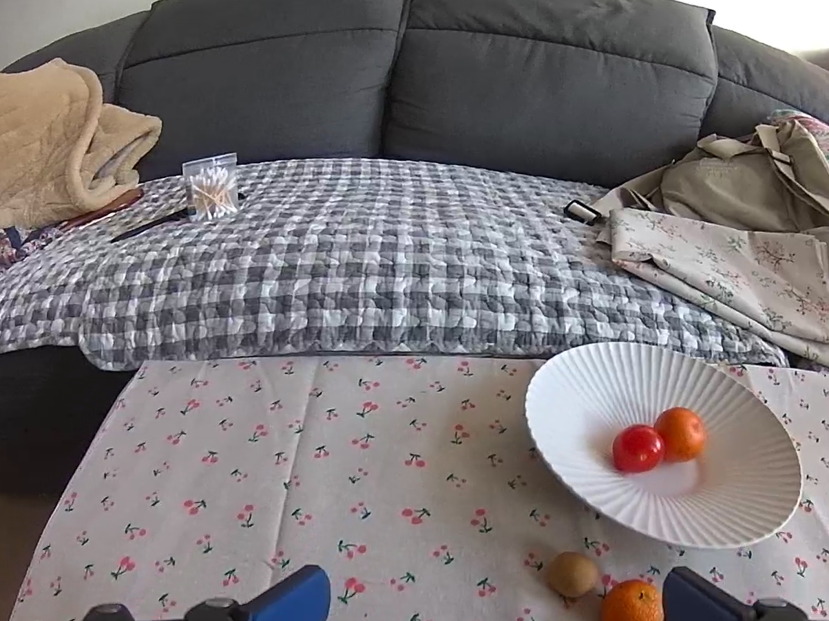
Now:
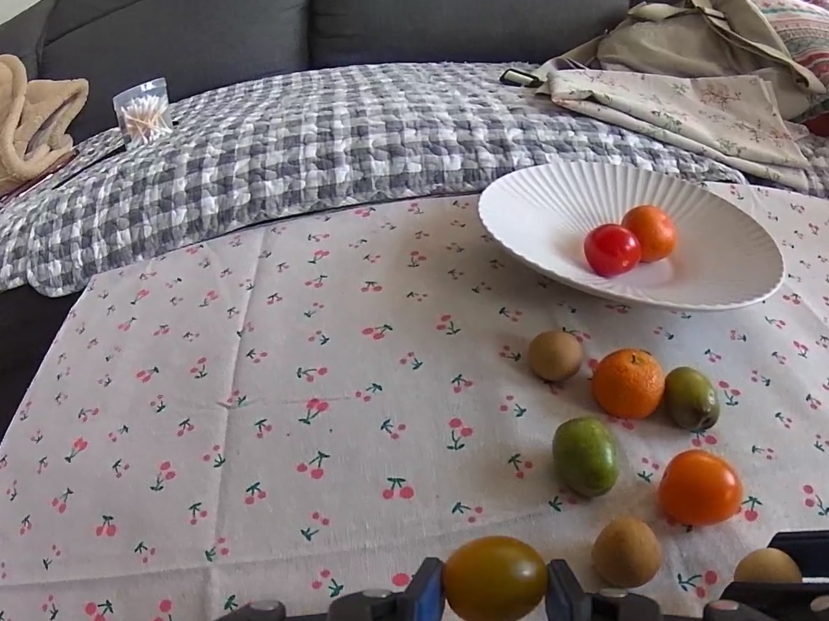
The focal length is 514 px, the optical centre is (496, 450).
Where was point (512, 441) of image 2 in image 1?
out of view
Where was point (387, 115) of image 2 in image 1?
[450, 256]
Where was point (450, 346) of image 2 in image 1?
[481, 545]
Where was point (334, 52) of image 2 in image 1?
[406, 145]
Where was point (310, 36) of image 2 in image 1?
[385, 121]
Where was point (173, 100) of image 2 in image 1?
[242, 164]
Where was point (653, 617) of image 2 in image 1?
on the gripper
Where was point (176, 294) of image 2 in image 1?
[226, 417]
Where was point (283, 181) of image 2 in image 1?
[340, 313]
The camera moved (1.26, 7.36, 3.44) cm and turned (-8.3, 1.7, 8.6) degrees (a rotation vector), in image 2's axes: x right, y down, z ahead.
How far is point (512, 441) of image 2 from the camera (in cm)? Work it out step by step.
In image 1: out of view, so can't triangulate
Depth: about 24.5 cm
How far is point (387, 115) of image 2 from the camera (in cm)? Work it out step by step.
In image 1: (450, 256)
Lens distortion: too large to triangulate
Depth: about 40.5 cm
